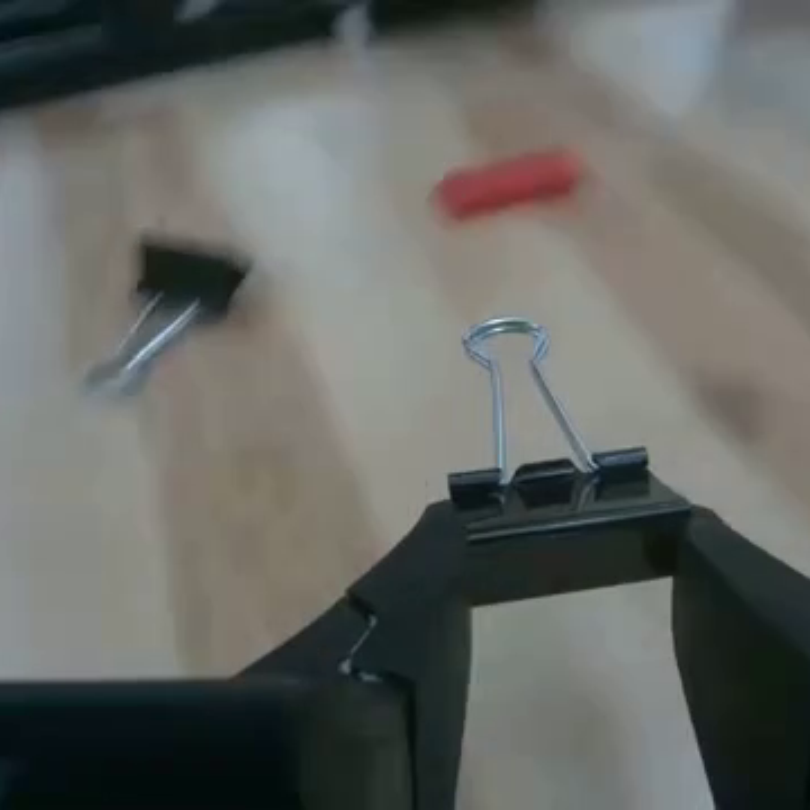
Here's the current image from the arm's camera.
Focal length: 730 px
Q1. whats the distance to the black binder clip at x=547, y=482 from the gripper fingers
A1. ~0.3 inches

